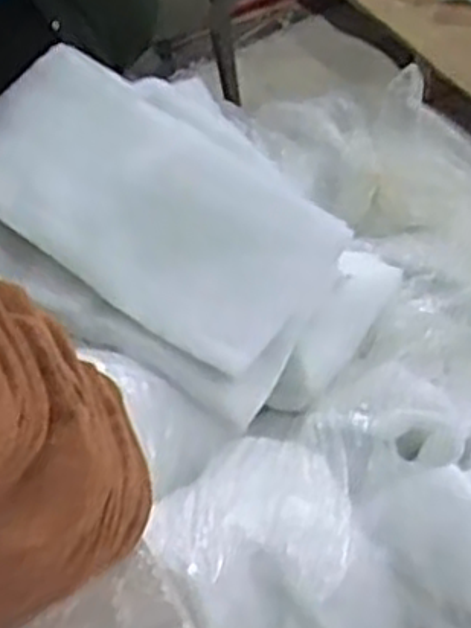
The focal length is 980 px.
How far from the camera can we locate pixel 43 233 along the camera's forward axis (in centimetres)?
129.8

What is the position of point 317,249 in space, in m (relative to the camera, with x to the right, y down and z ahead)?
(0.106, -0.085, 1.283)

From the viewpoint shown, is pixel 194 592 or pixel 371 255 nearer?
pixel 194 592

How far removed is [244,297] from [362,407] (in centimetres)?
20.2

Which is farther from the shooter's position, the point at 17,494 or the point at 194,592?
the point at 194,592

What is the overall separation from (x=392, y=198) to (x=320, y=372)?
42.4 cm

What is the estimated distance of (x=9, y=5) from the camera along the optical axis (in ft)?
4.731

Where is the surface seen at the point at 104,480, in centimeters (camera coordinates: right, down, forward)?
(-9.5, 12.0, 72.1)

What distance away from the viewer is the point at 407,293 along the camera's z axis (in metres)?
1.405

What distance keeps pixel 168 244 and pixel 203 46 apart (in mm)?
839

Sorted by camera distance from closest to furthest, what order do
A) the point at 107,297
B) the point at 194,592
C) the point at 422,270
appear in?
the point at 194,592
the point at 107,297
the point at 422,270

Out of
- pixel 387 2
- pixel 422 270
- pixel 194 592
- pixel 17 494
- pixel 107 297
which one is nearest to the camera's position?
pixel 17 494

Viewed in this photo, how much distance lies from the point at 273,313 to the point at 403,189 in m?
0.442

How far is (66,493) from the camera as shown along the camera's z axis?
64.0cm

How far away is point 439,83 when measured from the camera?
205.6cm

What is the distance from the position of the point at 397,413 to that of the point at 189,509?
281mm

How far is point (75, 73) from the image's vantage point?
1374 mm

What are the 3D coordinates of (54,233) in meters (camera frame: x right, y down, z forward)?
(-0.242, -0.106, 1.297)

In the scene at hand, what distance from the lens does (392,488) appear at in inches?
45.31

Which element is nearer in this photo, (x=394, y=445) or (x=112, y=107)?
(x=394, y=445)

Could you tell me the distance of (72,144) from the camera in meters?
1.325

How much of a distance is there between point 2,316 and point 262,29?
5.757 ft

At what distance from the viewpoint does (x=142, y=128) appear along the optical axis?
1351mm
